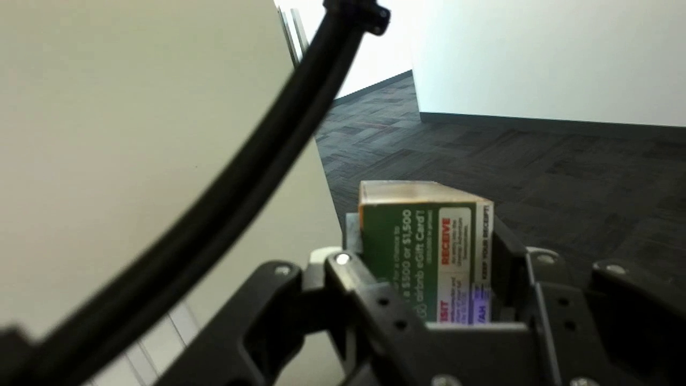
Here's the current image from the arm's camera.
Depth to the surface at (486, 369), please. Measure in inches.

3.3

From this vantage point, how far off is the surface at (214, 311)? Measure in inches.

16.0

Is the surface at (351, 105) in excess of 80 inches from the lens? Yes or no?

Yes.

What is the distance between the camera and the surface at (455, 282)? Measure in inches.

5.9

Tell me the distance from the viewpoint to the surface at (190, 100). Measure in inches.

13.9

distance from camera to the surface at (604, 94)? Measure in inches.

98.5

Please give distance of the surface at (486, 369) from the surface at (455, 282). Measure in inches.

2.7

